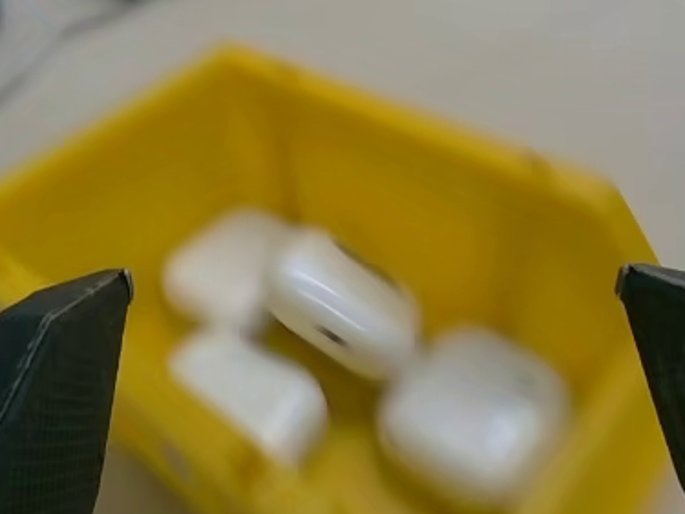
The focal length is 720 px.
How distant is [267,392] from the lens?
0.658ft

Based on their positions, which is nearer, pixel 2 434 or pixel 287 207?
pixel 2 434

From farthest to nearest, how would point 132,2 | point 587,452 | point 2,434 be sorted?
point 132,2 → point 587,452 → point 2,434

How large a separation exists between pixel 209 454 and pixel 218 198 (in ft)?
0.43

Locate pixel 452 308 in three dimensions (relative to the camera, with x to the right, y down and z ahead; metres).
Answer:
(0.033, 0.016, 0.225)

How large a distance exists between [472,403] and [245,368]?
0.06 metres

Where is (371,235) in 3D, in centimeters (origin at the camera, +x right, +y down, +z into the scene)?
(0.9, -0.7, 23.5)

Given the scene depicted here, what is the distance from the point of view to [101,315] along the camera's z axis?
3.47 inches

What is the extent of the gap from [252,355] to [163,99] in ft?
0.28

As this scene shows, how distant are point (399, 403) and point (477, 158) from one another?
0.234 ft

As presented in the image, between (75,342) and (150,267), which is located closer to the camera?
(75,342)

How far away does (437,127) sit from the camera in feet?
0.66

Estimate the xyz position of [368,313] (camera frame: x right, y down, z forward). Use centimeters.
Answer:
(0.7, 1.6, 21.1)

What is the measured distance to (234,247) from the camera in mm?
250

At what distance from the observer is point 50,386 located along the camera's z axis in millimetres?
70

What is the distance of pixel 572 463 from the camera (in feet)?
0.51

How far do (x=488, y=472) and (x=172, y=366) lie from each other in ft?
0.31

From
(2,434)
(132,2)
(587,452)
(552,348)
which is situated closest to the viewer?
(2,434)

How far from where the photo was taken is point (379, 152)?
0.21 meters

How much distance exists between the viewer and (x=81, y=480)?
77 millimetres

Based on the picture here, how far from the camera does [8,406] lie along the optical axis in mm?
62

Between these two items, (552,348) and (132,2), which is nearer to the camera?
(552,348)

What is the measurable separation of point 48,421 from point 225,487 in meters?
0.07
